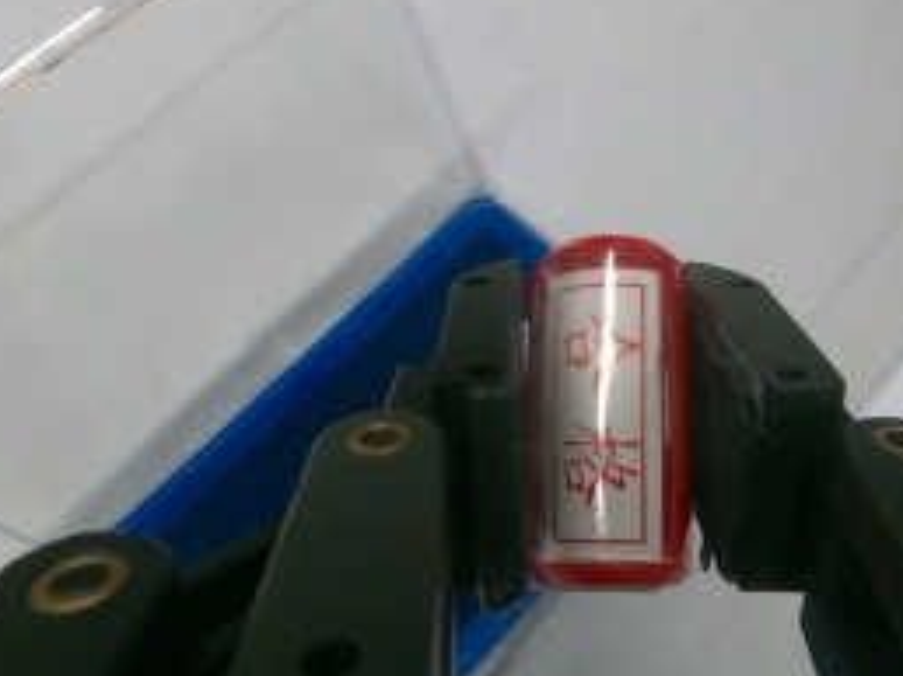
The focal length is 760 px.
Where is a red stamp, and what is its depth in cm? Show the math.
Pixel: (607, 411)
Edge pixels: (609, 236), (609, 586)
Apparent size = 586 - 236 = 350 px
Real size ~ 4.8 cm
Distance from the camera = focal length * real size / apparent size = 760 * 4.8 / 350 = 10.4 cm
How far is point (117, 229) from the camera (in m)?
0.213
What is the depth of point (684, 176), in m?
0.224
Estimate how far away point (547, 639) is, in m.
0.183
